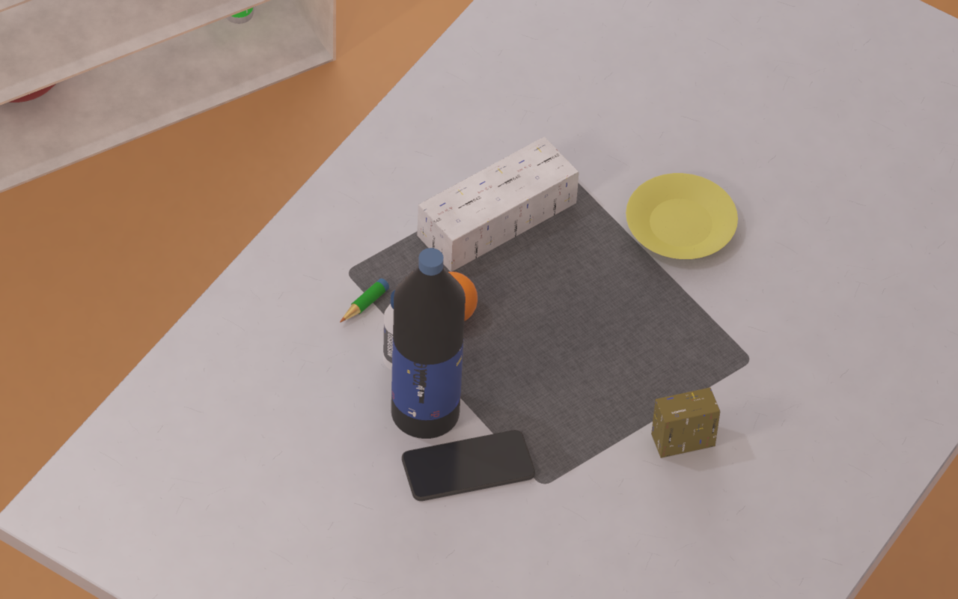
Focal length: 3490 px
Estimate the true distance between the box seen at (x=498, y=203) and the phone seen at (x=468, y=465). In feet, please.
1.3 ft
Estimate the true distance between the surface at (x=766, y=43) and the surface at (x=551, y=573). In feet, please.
3.1 ft
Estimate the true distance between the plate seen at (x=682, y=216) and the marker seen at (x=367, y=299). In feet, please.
1.5 ft
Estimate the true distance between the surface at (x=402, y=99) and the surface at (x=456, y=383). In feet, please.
1.9 ft
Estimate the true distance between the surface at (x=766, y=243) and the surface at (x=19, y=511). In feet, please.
3.5 ft
